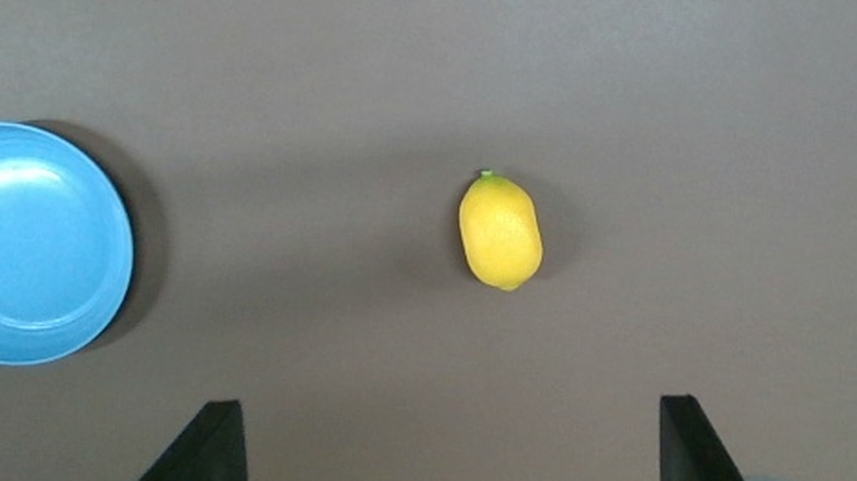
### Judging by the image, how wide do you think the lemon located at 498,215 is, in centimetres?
5.8

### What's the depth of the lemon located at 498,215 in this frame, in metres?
0.525

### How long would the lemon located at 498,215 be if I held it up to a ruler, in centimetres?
9.4

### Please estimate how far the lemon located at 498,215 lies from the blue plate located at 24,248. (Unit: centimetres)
39.3

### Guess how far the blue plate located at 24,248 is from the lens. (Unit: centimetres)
57.3

